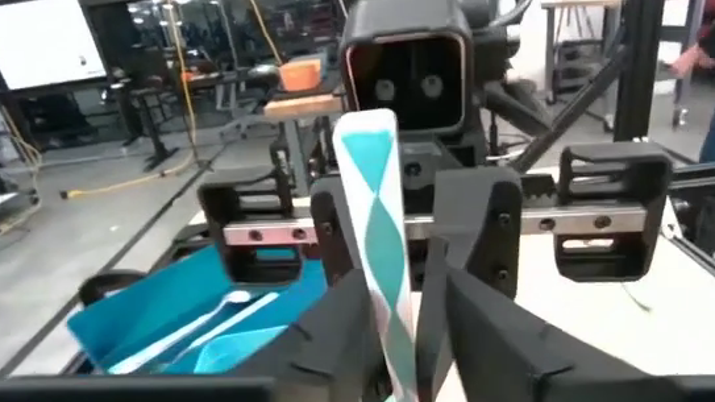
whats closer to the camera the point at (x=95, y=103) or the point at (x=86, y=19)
point at (x=86, y=19)
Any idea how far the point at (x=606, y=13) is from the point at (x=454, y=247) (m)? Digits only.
4.31
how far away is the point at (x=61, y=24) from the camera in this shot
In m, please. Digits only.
3.84
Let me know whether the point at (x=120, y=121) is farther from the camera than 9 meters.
nope
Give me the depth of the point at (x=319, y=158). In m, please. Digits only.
2.67
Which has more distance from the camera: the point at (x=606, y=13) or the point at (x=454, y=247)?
point at (x=606, y=13)
